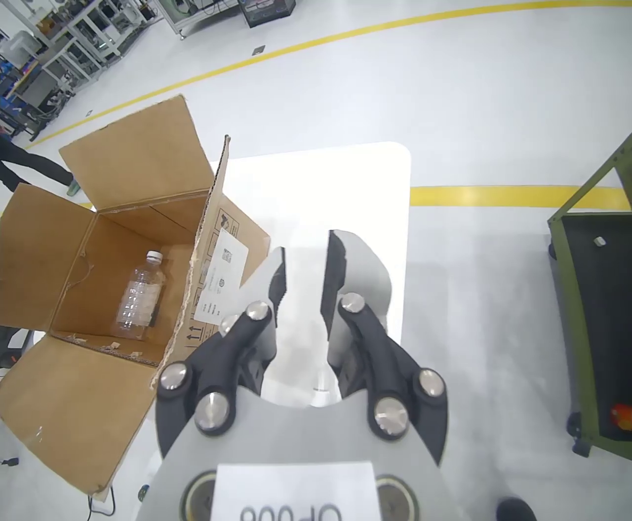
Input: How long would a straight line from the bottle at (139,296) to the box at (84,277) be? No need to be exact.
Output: About 10 cm.
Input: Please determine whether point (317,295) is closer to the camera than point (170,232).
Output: Yes.
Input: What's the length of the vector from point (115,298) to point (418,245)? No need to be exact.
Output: About 97 cm.
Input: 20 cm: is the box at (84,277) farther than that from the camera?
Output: Yes.
